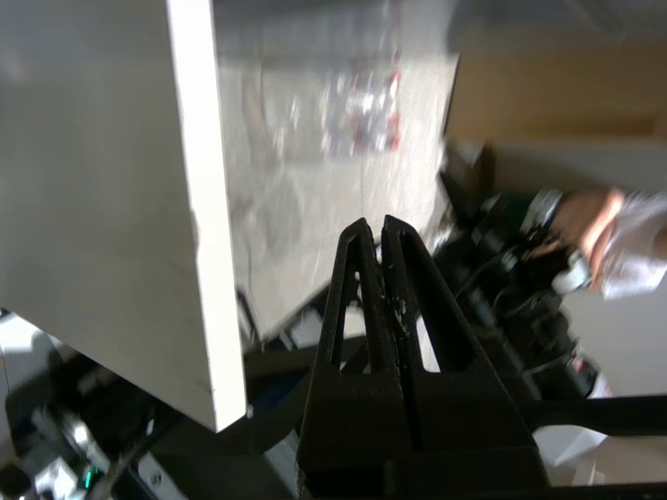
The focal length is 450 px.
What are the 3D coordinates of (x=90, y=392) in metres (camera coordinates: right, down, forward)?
(-0.365, 0.215, 0.686)

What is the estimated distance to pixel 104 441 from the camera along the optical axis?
2.280 feet

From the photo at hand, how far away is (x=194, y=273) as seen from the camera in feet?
0.642

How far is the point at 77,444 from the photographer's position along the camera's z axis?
2.205 ft

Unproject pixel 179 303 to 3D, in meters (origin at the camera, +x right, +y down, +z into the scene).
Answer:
(-0.070, 0.024, 0.207)

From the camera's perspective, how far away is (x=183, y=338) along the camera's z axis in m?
0.211

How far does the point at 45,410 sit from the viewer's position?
638mm

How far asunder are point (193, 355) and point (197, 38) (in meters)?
0.137

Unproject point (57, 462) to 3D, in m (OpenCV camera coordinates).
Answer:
(-0.401, 0.309, 0.661)

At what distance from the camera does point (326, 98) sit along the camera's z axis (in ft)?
3.836

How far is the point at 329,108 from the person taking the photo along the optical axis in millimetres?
1180

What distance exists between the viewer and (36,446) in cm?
63.2

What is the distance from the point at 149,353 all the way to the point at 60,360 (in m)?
0.532

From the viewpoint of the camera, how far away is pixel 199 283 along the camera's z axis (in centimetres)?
19.4
